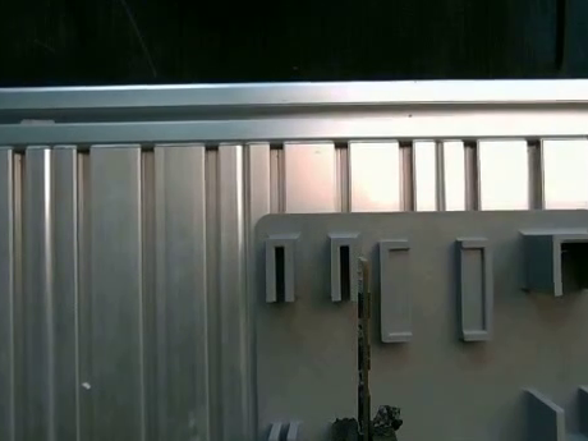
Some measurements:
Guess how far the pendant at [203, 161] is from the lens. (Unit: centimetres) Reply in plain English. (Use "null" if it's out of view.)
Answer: null
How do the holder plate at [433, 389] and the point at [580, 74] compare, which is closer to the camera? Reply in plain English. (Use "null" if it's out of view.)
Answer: Of the point at [580, 74] and the holder plate at [433, 389], the one nearer the lens is the holder plate at [433, 389].
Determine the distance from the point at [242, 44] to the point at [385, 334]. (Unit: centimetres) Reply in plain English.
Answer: The point at [242, 44] and the point at [385, 334] sit about 98.9 cm from each other.
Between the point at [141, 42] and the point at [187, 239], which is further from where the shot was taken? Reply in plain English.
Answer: Out of the point at [187, 239] and the point at [141, 42], the one further from the camera is the point at [141, 42].
